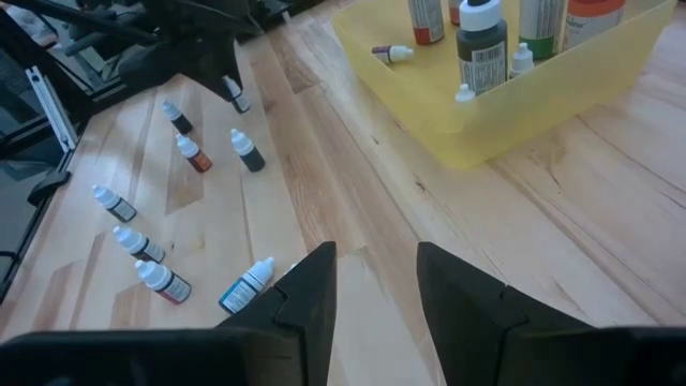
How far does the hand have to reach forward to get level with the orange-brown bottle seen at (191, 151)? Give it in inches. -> Close to 10.7 inches.
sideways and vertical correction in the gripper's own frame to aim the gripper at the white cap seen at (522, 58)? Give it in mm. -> Aligning the claw with the white cap seen at (522, 58) in the gripper's frame takes 129 millimetres to the right and 61 millimetres up.
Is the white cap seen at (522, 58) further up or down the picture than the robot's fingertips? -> In the picture, the white cap seen at (522, 58) appears further up.
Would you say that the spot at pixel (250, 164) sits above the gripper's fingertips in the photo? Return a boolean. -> True.
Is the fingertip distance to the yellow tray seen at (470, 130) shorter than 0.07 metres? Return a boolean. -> false
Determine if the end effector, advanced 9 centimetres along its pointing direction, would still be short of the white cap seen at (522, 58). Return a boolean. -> true
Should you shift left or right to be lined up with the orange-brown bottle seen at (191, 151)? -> Left, that's it.
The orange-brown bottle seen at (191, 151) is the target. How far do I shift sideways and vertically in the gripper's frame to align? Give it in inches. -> To line the gripper up with the orange-brown bottle seen at (191, 151) in its own frame, it should move 7.0 inches to the left and 1.3 inches down.
